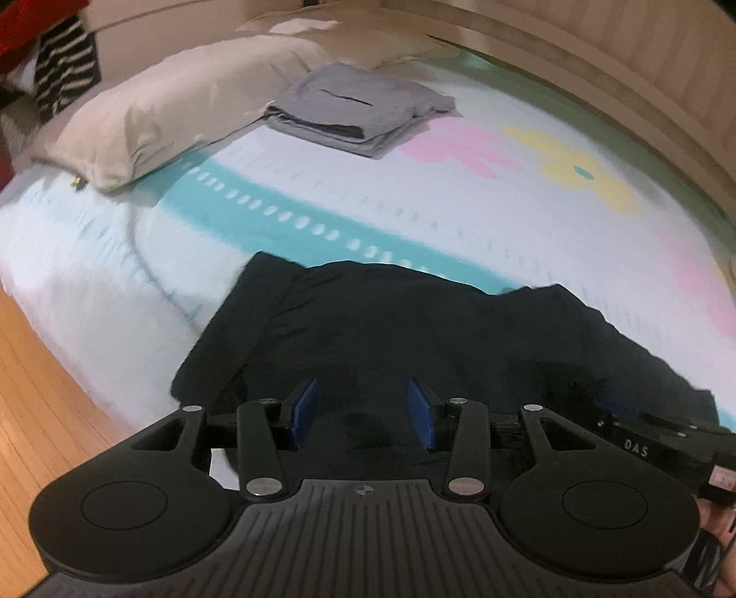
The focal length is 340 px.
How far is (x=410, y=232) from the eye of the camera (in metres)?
0.346

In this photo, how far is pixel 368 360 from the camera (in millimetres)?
228

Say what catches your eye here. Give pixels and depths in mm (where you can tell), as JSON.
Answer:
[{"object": "bed", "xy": [460, 206], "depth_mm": 390}, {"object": "folded grey garment", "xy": [358, 106], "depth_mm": 449}, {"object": "beige pillow", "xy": [174, 102], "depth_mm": 311}, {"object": "wooden floor", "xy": [42, 413]}]

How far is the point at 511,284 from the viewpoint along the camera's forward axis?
32.8 centimetres

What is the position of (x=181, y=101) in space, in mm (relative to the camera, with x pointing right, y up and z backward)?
(-225, 250, -319)

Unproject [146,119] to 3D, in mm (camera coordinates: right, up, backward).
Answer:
(-247, 211, -285)

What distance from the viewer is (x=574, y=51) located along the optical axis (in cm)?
73.3

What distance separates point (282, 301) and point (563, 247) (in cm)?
35.8

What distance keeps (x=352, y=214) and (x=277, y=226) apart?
0.257ft

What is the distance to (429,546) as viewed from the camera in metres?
0.047

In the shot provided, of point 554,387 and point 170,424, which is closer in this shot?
point 170,424

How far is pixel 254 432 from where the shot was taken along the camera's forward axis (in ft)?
0.263

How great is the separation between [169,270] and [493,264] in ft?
1.032

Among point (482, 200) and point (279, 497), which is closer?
point (279, 497)

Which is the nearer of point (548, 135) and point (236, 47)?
point (236, 47)

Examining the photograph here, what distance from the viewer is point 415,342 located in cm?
24.1

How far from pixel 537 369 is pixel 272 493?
24.8 cm

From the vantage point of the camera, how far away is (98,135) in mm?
258
